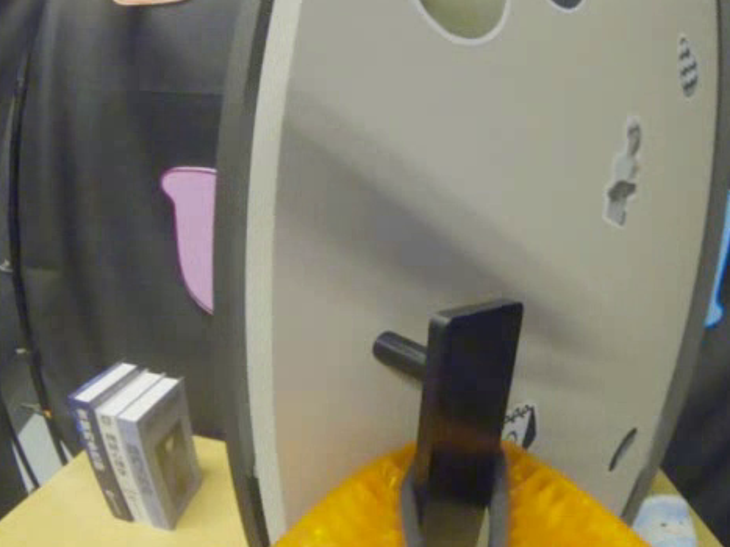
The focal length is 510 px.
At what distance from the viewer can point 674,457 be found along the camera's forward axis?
2.806ft

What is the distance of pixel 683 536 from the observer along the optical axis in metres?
0.553

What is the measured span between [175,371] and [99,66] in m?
0.633

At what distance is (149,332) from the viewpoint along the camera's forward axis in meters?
0.856

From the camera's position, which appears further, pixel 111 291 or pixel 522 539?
pixel 111 291

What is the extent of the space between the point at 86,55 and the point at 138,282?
480 millimetres

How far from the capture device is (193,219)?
79.3 centimetres

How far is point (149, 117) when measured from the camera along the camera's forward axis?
769 millimetres

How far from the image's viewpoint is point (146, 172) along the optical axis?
31.20 inches

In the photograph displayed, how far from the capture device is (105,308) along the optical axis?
0.857 meters

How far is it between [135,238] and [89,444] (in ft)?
1.302

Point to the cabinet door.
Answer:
(483, 182)

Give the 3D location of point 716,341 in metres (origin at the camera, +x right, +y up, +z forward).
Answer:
(0.639, -0.156, 0.778)

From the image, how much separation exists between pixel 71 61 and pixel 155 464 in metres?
0.789

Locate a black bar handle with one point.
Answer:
[471, 369]

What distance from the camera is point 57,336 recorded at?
0.875 m

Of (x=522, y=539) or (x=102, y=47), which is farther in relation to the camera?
(x=102, y=47)

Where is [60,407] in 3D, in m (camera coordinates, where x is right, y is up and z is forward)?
(-0.655, -0.321, 0.907)
